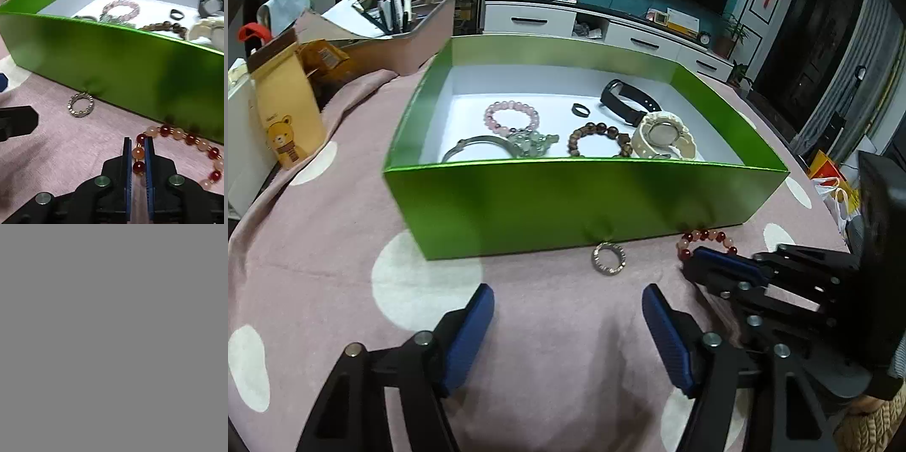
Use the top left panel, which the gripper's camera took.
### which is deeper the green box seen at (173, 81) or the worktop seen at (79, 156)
worktop

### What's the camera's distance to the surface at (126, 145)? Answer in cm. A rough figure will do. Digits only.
11

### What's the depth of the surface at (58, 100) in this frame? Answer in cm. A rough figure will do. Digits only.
17

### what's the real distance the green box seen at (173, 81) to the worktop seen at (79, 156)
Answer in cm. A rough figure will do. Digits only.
8

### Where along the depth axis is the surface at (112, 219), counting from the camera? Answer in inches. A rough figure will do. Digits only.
3

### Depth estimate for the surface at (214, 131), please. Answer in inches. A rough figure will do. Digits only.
4

